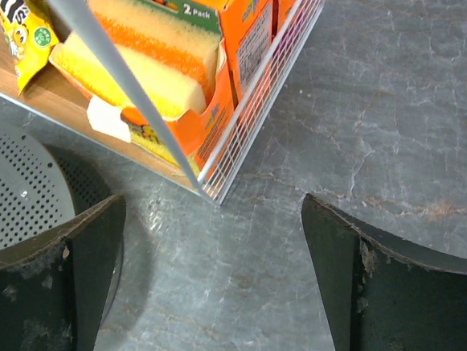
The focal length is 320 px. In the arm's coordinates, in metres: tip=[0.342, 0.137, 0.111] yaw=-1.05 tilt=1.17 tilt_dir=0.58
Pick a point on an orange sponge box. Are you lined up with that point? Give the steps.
Orange sponge box: at (161, 61)
Where the gripper would land if lowered vertically: (229, 225)
Offset right in the image ~ -0.017 m
Offset up in the image ~ 0.057 m
Image right, in the arm's axes = (cos(yaw), sin(yaw)) = (cos(-1.05), sin(-1.05)) = (0.498, -0.867)
Image up, in the arm's axes = (-sin(yaw), cos(yaw)) = (0.867, 0.498)
Move = offset right * image right + offset up * image up = -0.017 * (0.498, -0.867) + 0.057 * (0.867, 0.498) = (0.041, 0.043) m
Goal = tip + move = (0.342, 0.137) + (0.041, 0.043) = (0.383, 0.180) m
Distance to move = sqrt(0.041**2 + 0.043**2) = 0.059 m
Lined up (within 0.02 m)? 0.059 >= 0.02, so no
